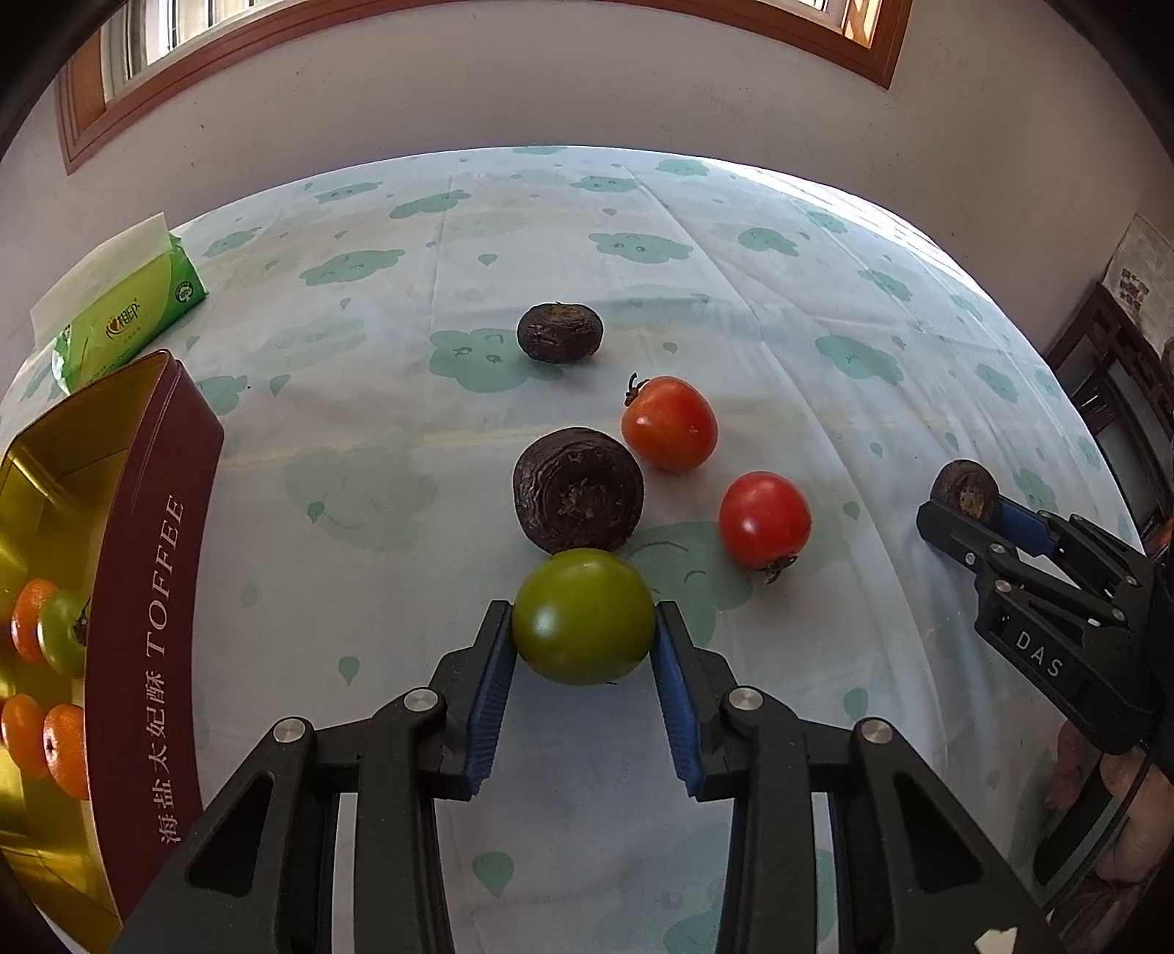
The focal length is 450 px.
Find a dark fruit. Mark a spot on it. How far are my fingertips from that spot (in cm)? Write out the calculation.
Where the fingertips would meet: pixel (582, 616), depth ≈ 13.1 cm
Dark fruit: pixel (579, 489), depth ≈ 13.0 cm
Ahead = object depth - fingertip depth = 13.0 - 13.1 = -0.1 cm
Right of the fingertips ≈ -0.1 cm
Down from the fingertips ≈ -3.7 cm
Straight-line distance = √(ahead² + right² + down²) = √((-0.1)² + (-0.1)² + (-3.7)²) = 3.7 cm
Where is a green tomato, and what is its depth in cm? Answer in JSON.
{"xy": [582, 617], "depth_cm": 10.1}
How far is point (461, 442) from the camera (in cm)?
16.5
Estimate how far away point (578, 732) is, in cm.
11.6
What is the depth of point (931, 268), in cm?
36.4
